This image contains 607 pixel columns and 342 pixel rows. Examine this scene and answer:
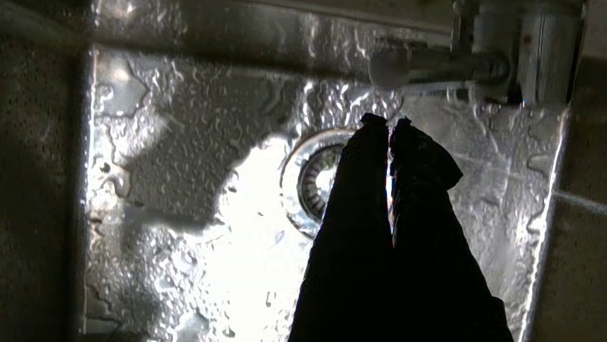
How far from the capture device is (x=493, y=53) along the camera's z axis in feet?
0.517

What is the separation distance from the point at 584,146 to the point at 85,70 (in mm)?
468

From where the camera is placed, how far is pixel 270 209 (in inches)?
17.51

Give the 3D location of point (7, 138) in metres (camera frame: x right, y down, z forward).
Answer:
(-0.226, -0.025, 0.360)

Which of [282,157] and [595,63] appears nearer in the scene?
[595,63]

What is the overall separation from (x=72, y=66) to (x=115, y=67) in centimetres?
3.5

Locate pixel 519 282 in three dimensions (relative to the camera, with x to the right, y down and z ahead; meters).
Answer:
(0.236, 0.121, 0.468)

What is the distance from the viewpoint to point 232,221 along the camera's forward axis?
44.4 cm

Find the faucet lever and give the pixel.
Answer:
(429,67)

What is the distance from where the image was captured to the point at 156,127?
16.81 inches

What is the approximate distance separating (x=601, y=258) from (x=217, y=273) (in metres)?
0.361

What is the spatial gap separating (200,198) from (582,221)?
0.366m

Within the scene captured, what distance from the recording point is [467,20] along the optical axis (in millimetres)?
163

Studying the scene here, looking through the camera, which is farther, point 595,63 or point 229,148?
point 229,148

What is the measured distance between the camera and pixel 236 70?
42.1cm

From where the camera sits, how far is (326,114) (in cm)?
43.2

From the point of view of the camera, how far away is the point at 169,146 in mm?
430
